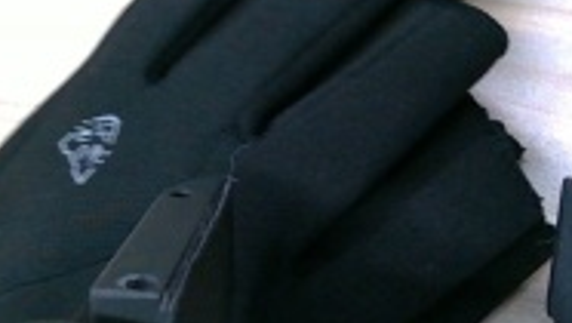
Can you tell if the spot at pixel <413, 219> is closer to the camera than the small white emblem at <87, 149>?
yes

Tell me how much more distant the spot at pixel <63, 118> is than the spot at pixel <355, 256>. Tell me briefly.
Depth difference is 0.049 meters.

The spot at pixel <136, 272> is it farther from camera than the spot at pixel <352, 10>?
no

